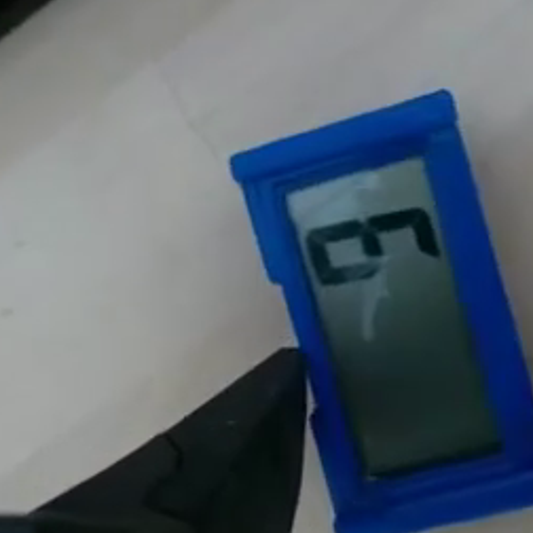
(1) What is the maximum extent of the small blue block?
Solution: It comes to about 6.1 centimetres.
(2) Tell me if the small blue block would slide into a 2 centimetres opening without touching the sides. (yes/no)
Solution: no
(3) The small blue block — depth?
Solution: Depth: 10.2 centimetres.
